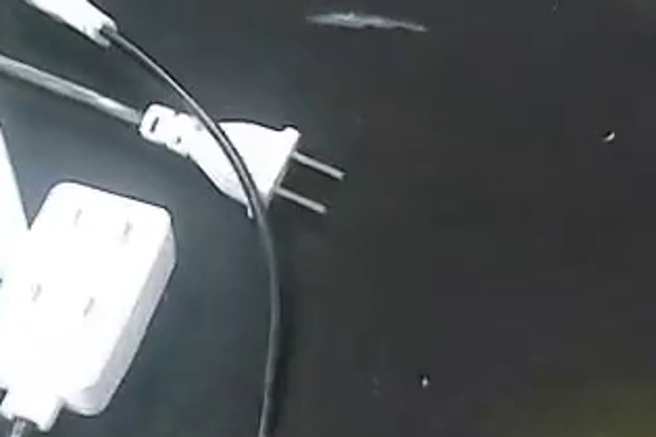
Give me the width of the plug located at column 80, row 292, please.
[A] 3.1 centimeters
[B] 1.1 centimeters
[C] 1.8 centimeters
[A]
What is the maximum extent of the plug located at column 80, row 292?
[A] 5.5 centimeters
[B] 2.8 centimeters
[A]
